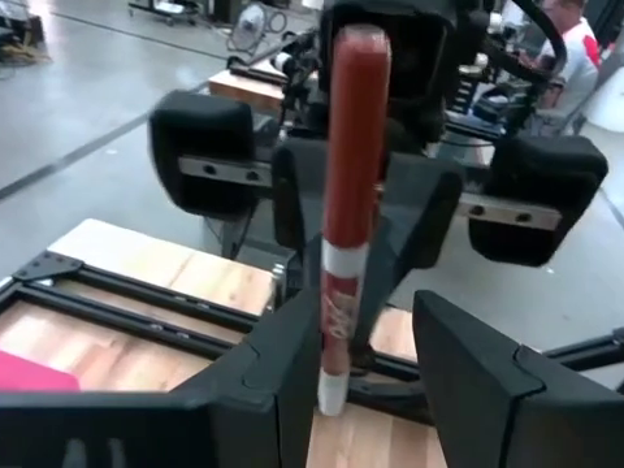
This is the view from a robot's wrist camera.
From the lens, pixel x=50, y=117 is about 2.68 m away.
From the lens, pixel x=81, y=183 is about 2.17 m away.
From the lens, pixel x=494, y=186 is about 0.18 m away.
